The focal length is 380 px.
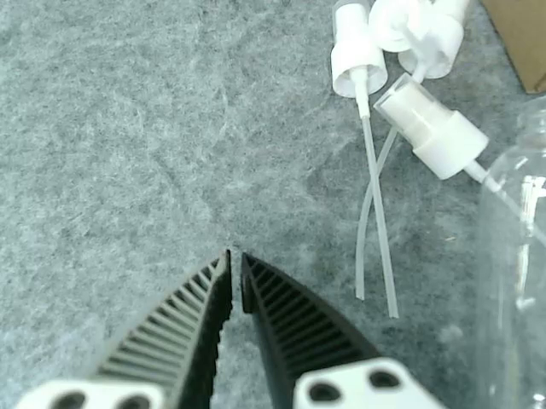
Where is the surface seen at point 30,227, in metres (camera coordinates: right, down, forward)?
(-0.115, 0.009, 0.184)

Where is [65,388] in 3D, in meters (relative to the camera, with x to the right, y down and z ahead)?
(-0.039, 0.034, 0.073)

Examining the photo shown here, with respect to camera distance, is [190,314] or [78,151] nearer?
[190,314]

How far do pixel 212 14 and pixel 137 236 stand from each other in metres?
0.117

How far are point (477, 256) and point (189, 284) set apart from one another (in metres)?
0.108

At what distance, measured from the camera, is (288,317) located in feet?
0.329

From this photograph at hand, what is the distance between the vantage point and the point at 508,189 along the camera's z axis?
149 millimetres

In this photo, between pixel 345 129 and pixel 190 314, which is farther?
pixel 345 129

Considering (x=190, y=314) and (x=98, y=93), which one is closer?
(x=190, y=314)

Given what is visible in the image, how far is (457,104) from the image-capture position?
16.5 centimetres

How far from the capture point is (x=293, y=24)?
187 millimetres

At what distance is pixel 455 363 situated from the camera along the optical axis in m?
0.142

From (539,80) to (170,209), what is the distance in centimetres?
16.5

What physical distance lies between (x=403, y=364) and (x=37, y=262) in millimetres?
165

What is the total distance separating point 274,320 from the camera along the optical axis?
10.0cm

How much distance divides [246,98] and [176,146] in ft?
0.132

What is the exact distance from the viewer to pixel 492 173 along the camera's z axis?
0.501ft

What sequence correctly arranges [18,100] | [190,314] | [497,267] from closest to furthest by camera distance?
1. [190,314]
2. [497,267]
3. [18,100]

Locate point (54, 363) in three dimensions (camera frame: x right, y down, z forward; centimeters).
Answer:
(-9.5, 6.8, 16.7)

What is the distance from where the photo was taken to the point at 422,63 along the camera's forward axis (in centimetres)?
16.0

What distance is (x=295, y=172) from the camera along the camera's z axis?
169 mm

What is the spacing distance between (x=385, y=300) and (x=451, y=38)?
0.107 metres

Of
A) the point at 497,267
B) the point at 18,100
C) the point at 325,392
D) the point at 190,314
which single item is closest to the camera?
the point at 325,392
